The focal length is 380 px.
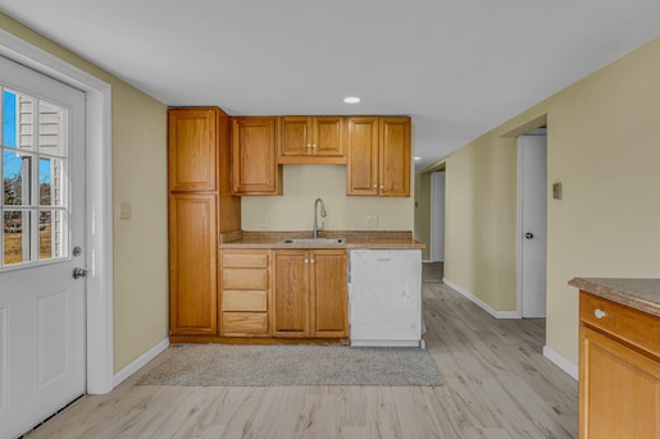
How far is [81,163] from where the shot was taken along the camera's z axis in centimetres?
257

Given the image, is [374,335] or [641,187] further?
[374,335]

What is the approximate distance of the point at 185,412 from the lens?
241cm

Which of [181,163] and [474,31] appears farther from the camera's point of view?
[181,163]

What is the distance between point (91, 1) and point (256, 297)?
8.34ft

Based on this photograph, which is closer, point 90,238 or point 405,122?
point 90,238

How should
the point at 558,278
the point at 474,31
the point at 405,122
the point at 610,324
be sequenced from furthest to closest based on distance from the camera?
the point at 405,122
the point at 558,278
the point at 474,31
the point at 610,324

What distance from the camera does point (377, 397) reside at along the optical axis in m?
2.59

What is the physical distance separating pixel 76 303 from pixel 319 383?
5.77ft

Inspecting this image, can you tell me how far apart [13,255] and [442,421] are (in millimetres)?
2625

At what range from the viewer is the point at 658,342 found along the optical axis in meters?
1.32

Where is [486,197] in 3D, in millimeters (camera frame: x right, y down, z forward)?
(1948, -274, 4665)

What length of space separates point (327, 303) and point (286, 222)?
3.57 feet

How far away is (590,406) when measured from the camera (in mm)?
1691

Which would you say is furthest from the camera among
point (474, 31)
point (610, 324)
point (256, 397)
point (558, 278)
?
point (558, 278)

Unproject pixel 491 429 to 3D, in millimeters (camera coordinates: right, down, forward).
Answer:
(934, 1214, 2186)

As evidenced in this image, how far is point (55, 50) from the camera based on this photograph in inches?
87.8

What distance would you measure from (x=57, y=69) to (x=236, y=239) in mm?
2140

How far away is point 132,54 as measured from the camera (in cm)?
235

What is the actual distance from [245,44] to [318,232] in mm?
2291

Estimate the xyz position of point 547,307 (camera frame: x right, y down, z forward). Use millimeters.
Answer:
(1883, 763, 3246)

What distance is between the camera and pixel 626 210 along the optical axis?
2.35m

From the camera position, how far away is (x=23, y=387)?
2135mm
